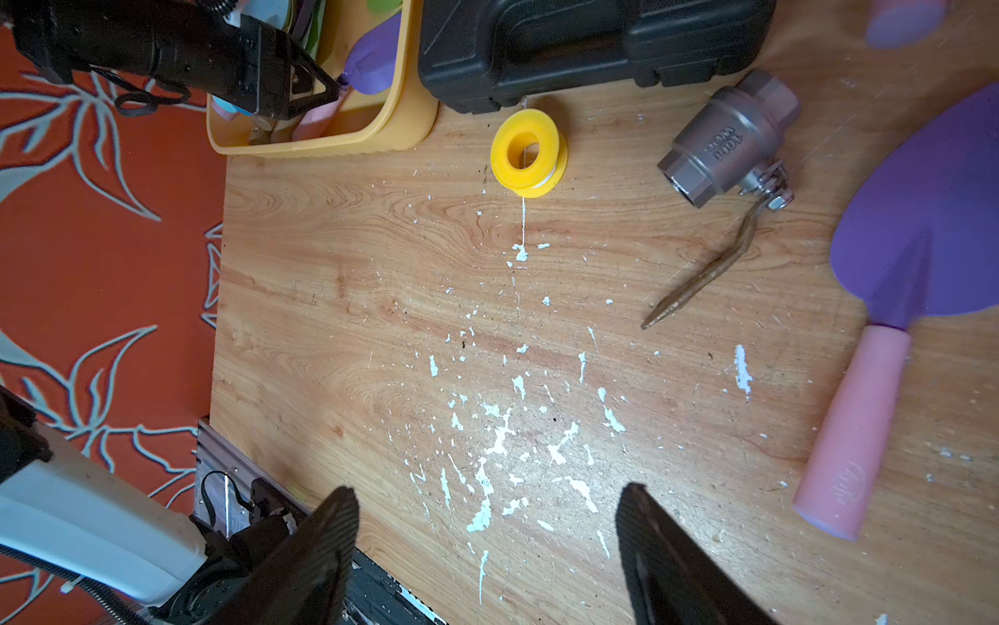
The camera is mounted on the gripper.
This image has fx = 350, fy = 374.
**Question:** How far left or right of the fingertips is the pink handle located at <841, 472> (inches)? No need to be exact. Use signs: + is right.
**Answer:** +7

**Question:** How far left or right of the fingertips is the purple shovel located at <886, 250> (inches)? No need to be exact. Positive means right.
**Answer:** +8

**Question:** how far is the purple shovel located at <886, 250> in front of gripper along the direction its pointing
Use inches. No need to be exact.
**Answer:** 5

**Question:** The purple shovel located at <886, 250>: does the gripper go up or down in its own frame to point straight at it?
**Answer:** up

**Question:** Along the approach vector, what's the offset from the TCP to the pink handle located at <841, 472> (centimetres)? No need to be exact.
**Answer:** 6

